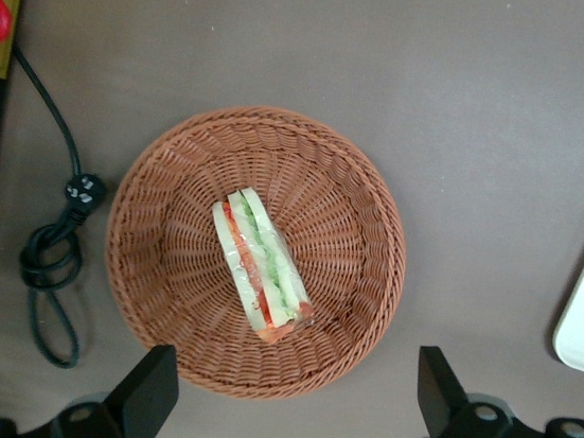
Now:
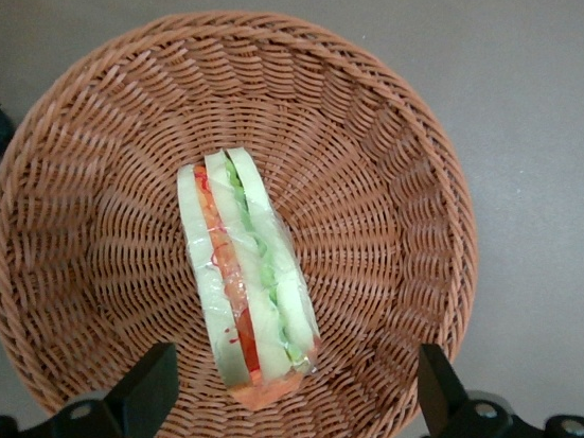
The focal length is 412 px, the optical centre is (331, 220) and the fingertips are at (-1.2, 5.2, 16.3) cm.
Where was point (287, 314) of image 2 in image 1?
[284, 291]
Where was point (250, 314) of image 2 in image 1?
[264, 293]
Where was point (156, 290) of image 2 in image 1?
[208, 280]
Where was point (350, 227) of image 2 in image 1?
[326, 229]
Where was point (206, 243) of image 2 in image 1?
[235, 254]
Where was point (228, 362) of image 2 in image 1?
[255, 319]
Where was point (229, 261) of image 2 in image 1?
[250, 264]
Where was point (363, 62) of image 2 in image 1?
[319, 130]
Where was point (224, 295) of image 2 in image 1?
[249, 284]
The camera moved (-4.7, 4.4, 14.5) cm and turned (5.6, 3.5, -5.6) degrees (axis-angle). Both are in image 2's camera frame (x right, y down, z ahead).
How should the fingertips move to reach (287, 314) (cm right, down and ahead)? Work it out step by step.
In image 1: (284, 291)
Lens distortion: small
Without the rotation = (284, 291) rotated by (-5.6, -3.5, 5.6) degrees = (248, 328)
Disparity in x = 248 − 287 = -39 px
Pixels from centre = 248 − 331 = -83 px
Depth = (focal length × move right − pixels from centre × move ahead) / disparity = (412 × (-4.7) − (-83) × 14.5) / (-39) = (-1936.4 − (-1203.5)) / (-39) = -732.9 / (-39) = 18.8 cm
Right of the camera = (x − centre x) × depth / focal length = (287 − 331) × 18.8 / 412 = -2.0 cm
Down from the camera = (y − centre y) × depth / focal length = (314 − 220) × 18.8 / 412 = 4.3 cm
Offset = (right, down, depth) − fingertips = (-2.0, 4.3, 18.8) − (-1.2, 5.2, 16.3) = (-0.8, -0.9, 2.5) cm
Would closing now pinch that exact spot? no
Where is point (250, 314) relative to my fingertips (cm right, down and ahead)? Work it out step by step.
In image 1: (264, 293)
Lens distortion: small
Without the rotation = (264, 293) rotated by (-5.6, -3.5, 5.6) degrees = (227, 328)
Disparity in x = 227 − 250 = -23 px
Pixels from centre = 227 − 331 = -104 px
Depth = (focal length × move right − pixels from centre × move ahead) / disparity = (412 × (-4.7) − (-104) × 14.5) / (-23) = (-1936.4 − (-1508)) / (-23) = -428.4 / (-23) = 18.6 cm
Right of the camera = (x − centre x) × depth / focal length = (250 − 331) × 18.6 / 412 = -3.7 cm
Down from the camera = (y − centre y) × depth / focal length = (314 − 220) × 18.6 / 412 = 4.2 cm
Offset = (right, down, depth) − fingertips = (-3.7, 4.2, 18.6) − (-1.2, 5.2, 16.3) = (-2.5, -1.0, 2.3) cm
Would closing now pinch that exact spot? no
